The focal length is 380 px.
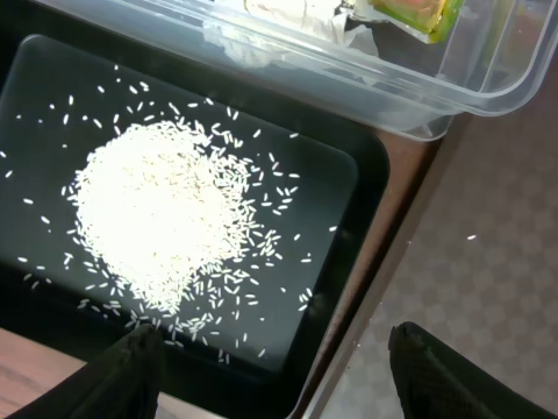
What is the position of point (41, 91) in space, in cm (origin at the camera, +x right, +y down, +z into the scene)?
(-16.3, -8.1, 25.5)

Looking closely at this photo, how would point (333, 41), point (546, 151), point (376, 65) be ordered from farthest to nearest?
point (546, 151) → point (333, 41) → point (376, 65)

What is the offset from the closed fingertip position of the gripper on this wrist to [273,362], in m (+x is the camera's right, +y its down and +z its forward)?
(-0.001, 0.071, 0.164)

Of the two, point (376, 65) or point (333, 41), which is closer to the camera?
point (376, 65)

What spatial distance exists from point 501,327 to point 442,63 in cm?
18.0

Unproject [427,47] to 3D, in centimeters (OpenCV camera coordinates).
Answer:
(9.6, -10.4, 24.3)

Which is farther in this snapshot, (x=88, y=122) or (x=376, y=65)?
(x=88, y=122)

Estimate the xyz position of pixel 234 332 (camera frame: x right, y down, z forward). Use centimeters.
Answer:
(-3.1, 8.4, 25.8)

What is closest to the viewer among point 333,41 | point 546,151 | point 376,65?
point 376,65

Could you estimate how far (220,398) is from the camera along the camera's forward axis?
247 millimetres

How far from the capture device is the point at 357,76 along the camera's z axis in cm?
16.4

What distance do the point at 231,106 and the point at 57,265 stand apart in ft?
0.54

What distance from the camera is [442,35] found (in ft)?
0.75

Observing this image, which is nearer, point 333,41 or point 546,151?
point 333,41

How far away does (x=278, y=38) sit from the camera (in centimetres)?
15.2

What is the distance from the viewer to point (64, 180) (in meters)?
0.26

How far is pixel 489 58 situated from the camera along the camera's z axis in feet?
0.67

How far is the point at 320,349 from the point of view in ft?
0.83

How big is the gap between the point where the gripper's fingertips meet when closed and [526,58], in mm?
151

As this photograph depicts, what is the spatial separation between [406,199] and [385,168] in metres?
0.05

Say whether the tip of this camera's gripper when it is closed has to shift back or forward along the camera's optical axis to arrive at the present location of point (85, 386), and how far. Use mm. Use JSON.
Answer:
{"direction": "back", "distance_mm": 31}

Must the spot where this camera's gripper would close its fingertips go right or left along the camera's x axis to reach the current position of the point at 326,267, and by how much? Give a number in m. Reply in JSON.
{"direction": "right", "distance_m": 0.034}

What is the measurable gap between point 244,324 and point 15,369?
0.17 m

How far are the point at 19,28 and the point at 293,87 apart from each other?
18.7cm

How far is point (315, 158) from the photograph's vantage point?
10.00 inches

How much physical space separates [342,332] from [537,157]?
17.5cm

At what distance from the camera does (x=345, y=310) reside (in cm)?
25.7
